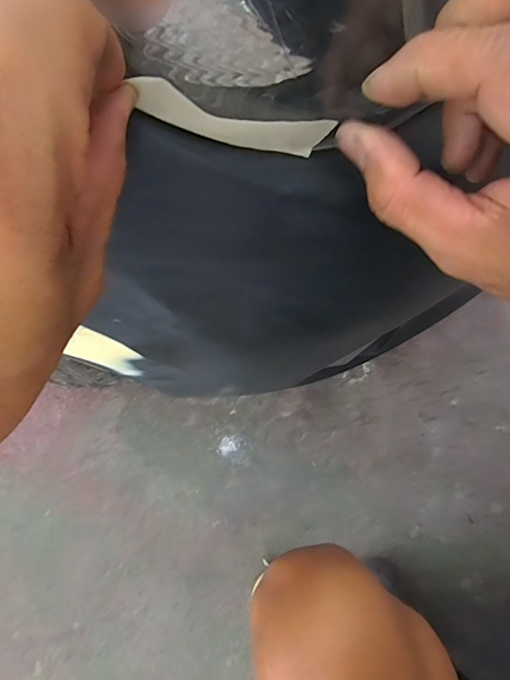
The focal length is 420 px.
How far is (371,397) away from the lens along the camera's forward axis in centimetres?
73.3

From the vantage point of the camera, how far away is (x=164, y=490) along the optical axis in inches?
27.13

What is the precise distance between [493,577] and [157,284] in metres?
0.720

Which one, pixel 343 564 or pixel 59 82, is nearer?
pixel 59 82

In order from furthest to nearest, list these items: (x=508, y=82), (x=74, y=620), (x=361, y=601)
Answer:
(x=74, y=620)
(x=361, y=601)
(x=508, y=82)

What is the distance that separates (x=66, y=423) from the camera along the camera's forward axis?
73.1 cm

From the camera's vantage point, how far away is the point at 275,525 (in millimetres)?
671

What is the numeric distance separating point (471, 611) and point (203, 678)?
40.9cm

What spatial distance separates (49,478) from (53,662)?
26.2 cm

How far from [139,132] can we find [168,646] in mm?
717

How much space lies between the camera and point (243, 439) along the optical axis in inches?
28.08

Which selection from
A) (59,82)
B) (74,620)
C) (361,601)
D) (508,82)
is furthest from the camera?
(74,620)

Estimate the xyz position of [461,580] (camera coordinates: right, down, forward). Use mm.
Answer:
(318, 370, 648)

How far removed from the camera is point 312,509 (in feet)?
2.224

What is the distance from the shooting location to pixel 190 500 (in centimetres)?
68.3

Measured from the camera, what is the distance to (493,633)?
0.623m

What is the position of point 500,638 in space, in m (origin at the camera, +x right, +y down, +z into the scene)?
(0.363, 0.440, 0.620)

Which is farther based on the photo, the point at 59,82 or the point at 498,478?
the point at 498,478

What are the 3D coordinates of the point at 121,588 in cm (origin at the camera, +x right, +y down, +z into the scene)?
(-20.6, 38.3, 65.0)

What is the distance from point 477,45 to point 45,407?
777 millimetres

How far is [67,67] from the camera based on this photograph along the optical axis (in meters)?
0.080

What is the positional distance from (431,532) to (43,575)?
2.011 ft
